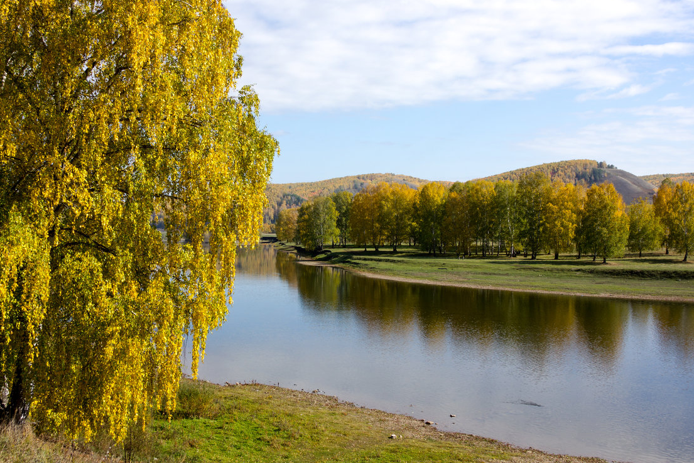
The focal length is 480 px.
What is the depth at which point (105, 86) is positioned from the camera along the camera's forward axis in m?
10.3

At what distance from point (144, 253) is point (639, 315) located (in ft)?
151

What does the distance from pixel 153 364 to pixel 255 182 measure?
4.98 meters

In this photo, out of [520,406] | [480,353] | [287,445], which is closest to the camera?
[287,445]

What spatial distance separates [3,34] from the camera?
9.61 m

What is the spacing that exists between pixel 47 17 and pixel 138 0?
1.81 m

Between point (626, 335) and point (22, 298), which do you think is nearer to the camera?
point (22, 298)

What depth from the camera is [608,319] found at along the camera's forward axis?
4202 cm

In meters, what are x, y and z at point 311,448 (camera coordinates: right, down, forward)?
(-1.19, 7.32, 16.20)

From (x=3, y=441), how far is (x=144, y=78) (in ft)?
25.8

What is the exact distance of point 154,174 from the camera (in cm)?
1074

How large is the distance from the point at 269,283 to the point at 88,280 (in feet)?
190

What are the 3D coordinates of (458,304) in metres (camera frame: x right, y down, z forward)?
(11.31, 7.42, 48.87)

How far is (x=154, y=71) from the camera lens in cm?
1055

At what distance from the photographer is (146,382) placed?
35.7 ft

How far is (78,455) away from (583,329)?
36596mm

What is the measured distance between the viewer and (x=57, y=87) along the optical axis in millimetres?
9904

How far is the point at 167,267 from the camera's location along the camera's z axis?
11.5 metres

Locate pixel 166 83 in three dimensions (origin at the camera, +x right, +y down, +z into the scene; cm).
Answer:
(-392, -321, 1046)

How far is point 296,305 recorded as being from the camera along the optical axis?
48.6 metres

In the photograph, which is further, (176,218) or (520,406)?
(520,406)

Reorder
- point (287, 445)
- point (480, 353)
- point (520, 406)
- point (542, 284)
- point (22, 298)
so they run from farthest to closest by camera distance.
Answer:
point (542, 284), point (480, 353), point (520, 406), point (287, 445), point (22, 298)
